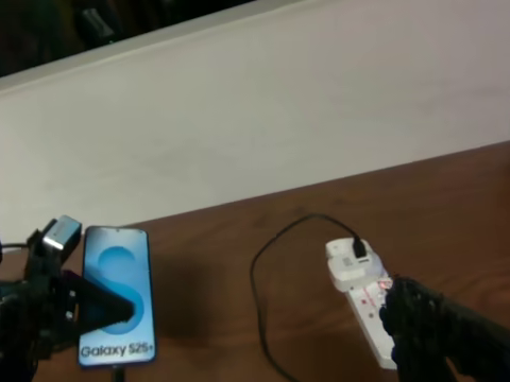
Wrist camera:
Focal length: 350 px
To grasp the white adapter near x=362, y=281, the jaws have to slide right.
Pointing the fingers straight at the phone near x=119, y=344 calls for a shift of 83mm to the left and 202mm down.
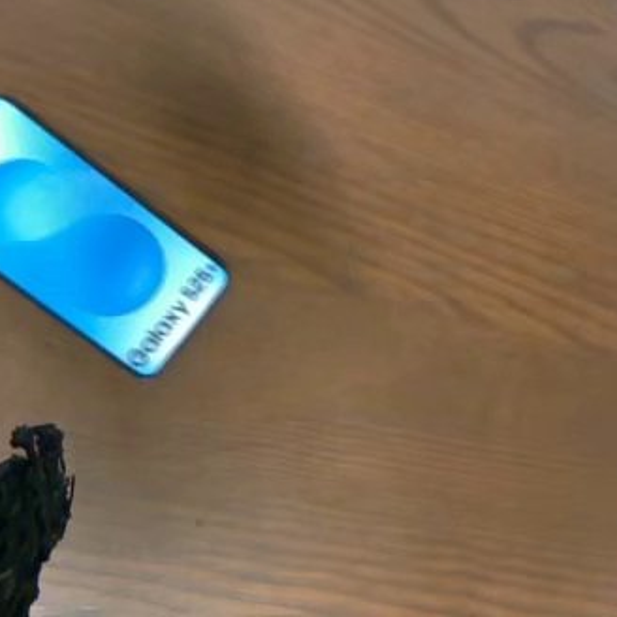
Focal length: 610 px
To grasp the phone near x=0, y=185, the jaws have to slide left.
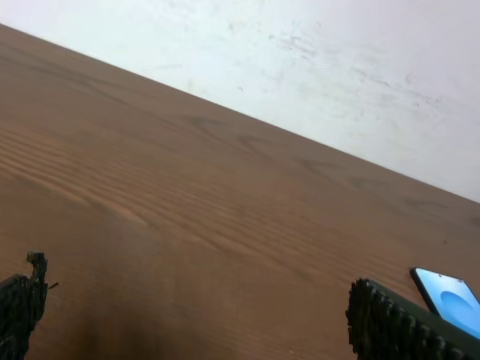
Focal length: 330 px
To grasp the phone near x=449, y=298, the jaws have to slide right.
